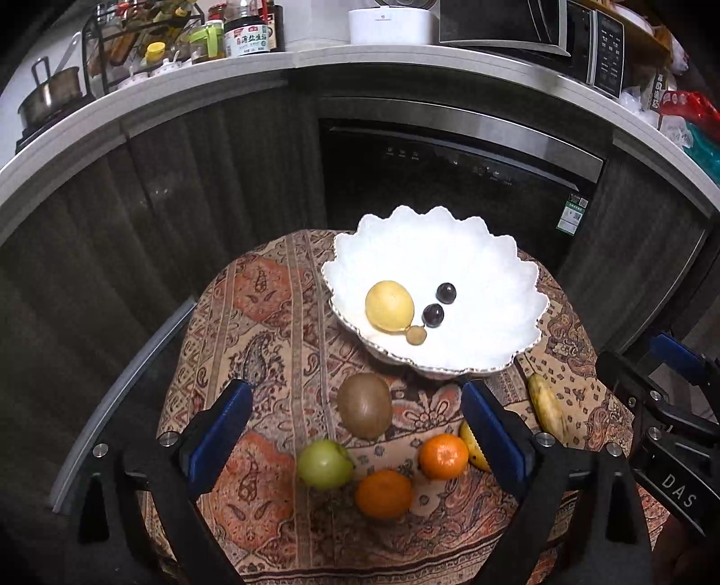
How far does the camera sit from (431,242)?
414mm

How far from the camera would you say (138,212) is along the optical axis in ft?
0.980

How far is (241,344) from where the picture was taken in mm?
331

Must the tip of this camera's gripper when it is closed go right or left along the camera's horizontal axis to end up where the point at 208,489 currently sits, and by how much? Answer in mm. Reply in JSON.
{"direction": "left", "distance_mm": 45}

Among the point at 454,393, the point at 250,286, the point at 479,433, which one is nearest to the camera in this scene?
the point at 479,433

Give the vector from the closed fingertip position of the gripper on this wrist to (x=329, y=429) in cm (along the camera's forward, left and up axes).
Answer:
(13.3, 2.8, -9.2)

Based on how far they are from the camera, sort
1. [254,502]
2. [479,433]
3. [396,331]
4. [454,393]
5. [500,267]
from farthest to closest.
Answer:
1. [500,267]
2. [396,331]
3. [454,393]
4. [254,502]
5. [479,433]

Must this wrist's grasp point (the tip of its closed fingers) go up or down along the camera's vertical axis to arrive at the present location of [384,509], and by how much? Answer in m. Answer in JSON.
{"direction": "down", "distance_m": 0.132}

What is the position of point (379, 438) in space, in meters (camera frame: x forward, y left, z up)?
(0.256, -0.023, -0.134)

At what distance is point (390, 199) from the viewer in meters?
0.595

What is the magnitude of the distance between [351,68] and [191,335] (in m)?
0.557

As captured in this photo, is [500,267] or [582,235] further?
[582,235]

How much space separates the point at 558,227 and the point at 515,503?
492 mm

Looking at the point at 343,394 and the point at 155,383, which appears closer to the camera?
the point at 343,394

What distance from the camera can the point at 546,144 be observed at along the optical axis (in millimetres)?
337

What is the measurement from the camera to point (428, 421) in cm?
26.7

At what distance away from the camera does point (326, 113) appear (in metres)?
0.495

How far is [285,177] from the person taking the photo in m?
0.575

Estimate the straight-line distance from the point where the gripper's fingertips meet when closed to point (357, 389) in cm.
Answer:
11.9

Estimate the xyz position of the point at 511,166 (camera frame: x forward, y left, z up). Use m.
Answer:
(0.406, -0.286, 0.257)

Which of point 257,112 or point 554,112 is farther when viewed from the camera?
point 257,112

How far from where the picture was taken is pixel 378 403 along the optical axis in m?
0.236

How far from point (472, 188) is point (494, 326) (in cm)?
30.3

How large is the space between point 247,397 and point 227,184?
470mm

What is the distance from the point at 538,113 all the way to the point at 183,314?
0.737 metres

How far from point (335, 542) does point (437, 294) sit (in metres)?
0.318

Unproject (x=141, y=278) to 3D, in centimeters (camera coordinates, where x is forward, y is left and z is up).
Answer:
(34.4, 34.4, 4.3)
